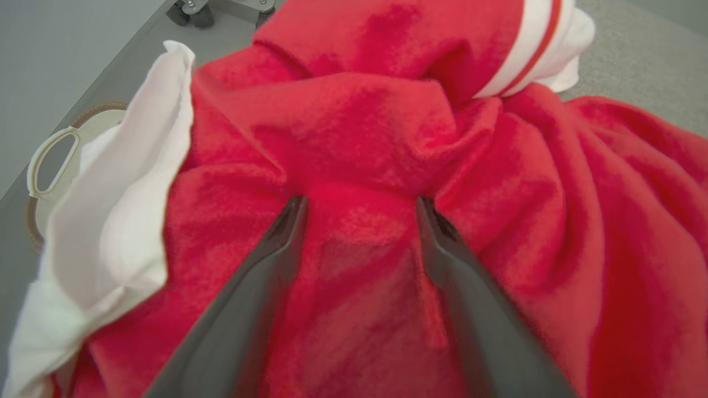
Input: How far into the scene is pixel x=642, y=52, counting from the camera?
1: 25.5 centimeters
2: 15.3 centimeters
Output: 2
Input: How far into the scene is pixel x=190, y=35, counting from the camera?
1: 66.1 centimeters
2: 40.6 centimeters
3: 24.9 centimeters
Output: 1
Input: How far into the scene is pixel x=654, y=91, counting from the camera?
1: 14.1 centimeters
2: 25.3 centimeters
3: 4.4 centimeters
4: 7.9 centimeters
Output: 1
Input: How far into the scene is pixel x=315, y=339, counting from the camera?
1: 32.0 centimeters
2: 4.4 centimeters
3: 16.5 centimeters
4: 8.6 centimeters
Output: 4
Input: How far into the scene is pixel x=300, y=349, counting from the camera?
1: 4.4 centimeters
2: 2.3 centimeters
3: 8.6 centimeters
4: 1.2 centimeters
Output: 3
Input: How far into the scene is pixel x=321, y=350, counting from the camera?
1: 4.1 centimeters
2: 8.4 centimeters
3: 2.0 centimeters
Output: 2
Input: Measure how far pixel x=321, y=350 and pixel x=642, y=52 are from each other.
1: 23.8 centimeters
2: 15.8 centimeters
Output: 1
Input: Tell me the distance from the viewpoint to pixel x=612, y=48.
1: 15.3 centimeters
2: 7.9 centimeters
Output: 1
